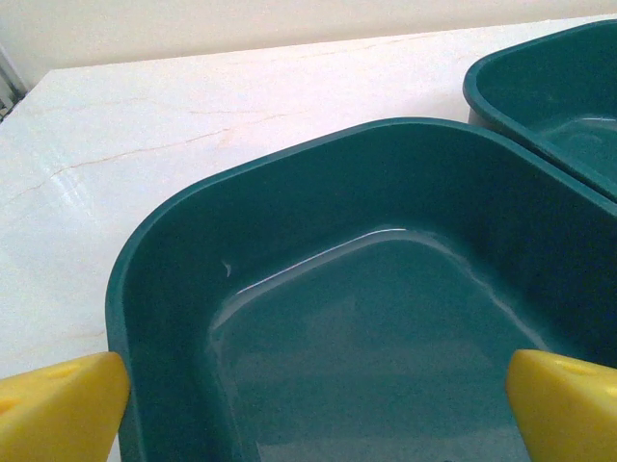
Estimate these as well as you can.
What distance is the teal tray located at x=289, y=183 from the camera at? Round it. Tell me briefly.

17 cm from the camera.

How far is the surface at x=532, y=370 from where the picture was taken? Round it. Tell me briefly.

About 8 cm.

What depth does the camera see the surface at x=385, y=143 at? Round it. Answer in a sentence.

The depth is 17 cm.

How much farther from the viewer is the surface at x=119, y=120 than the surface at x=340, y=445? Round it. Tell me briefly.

Approximately 18 cm.

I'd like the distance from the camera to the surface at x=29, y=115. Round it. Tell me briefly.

Around 34 cm.

